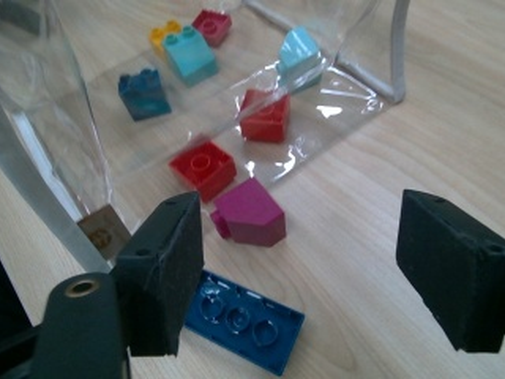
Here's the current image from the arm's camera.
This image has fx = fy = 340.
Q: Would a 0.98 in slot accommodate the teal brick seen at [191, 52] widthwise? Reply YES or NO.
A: NO.
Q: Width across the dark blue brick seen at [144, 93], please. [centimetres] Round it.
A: 3
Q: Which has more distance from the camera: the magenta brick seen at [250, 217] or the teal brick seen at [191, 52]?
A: teal brick
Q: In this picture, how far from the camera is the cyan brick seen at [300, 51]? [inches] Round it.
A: 10
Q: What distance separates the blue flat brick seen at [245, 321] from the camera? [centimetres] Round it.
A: 18
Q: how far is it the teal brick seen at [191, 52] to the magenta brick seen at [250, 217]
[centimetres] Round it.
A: 17
